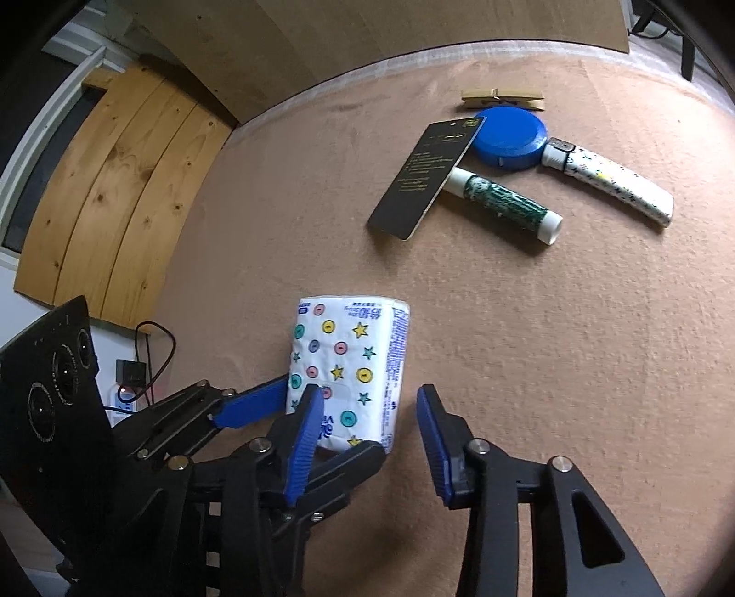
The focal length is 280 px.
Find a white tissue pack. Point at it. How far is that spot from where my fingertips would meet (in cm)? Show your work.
Where the fingertips would meet: pixel (371, 396), depth ≈ 12.9 cm
White tissue pack: pixel (352, 354), depth ≈ 12.2 cm
Forward = object depth - fingertip depth = 12.2 - 12.9 = -0.7 cm
Right of the fingertips ≈ -0.8 cm
Down from the fingertips ≈ -2.1 cm
Total distance = √(forward² + right² + down²) = √((-0.7)² + (-0.8)² + (-2.1)²) = 2.4 cm
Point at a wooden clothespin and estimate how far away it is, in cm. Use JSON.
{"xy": [503, 99], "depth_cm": 13.3}
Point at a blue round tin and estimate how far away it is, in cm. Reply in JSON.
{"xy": [509, 137], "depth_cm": 12.2}
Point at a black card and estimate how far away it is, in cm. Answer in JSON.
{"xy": [426, 174], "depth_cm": 14.4}
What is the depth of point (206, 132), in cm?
34.6
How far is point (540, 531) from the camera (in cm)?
5.0
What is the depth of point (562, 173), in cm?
11.6
